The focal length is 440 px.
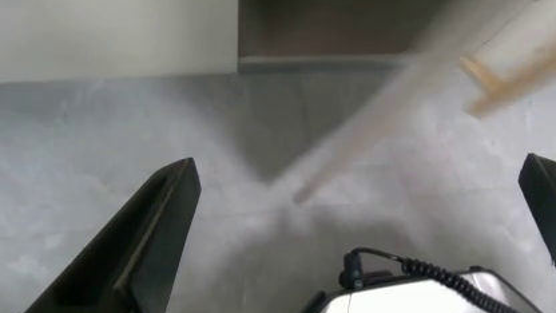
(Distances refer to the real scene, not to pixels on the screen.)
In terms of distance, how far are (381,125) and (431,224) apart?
21.4 centimetres

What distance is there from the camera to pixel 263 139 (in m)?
0.806

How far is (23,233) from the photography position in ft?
2.386

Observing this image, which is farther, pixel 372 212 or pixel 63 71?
pixel 372 212

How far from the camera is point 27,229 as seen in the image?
730 mm

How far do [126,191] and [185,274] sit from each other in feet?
0.559

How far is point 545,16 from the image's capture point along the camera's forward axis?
2.045ft

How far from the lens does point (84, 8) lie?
1.714 ft

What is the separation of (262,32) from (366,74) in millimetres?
312

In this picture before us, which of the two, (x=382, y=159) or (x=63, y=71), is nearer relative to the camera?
(x=63, y=71)

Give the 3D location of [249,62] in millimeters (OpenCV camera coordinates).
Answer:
(-42, -145, 698)

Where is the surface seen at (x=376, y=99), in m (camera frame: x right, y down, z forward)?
(0.194, -0.111, 0.849)

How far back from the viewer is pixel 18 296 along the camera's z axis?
2.308 feet

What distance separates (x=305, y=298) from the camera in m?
0.743

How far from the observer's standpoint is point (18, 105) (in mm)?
774

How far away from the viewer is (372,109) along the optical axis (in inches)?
33.19

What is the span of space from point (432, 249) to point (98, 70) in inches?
25.02

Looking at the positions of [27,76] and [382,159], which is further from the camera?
[382,159]

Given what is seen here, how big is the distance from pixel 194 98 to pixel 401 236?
17.90 inches

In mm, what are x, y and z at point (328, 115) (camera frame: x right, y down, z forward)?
(97, -76, 831)

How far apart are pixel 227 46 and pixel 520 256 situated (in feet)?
2.214
